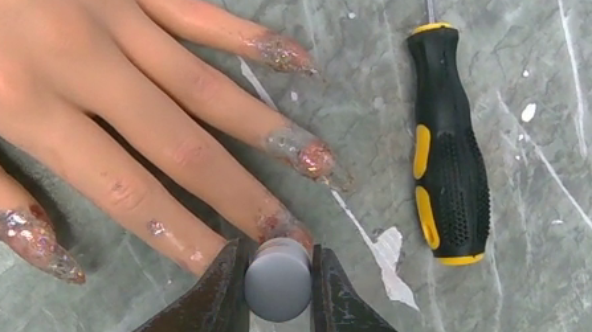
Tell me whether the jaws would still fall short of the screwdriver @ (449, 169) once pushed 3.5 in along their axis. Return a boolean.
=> false
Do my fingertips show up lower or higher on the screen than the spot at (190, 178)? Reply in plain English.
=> The fingertips are lower in the image.
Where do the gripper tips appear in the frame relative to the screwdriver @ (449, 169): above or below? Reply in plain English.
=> The gripper tips appear below the screwdriver @ (449, 169) in the frame.
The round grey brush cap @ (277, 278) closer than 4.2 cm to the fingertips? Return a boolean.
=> true
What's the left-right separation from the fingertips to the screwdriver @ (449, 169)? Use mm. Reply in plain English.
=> Lining my fingers up with the screwdriver @ (449, 169) takes a sideways move of 53 mm to the right.
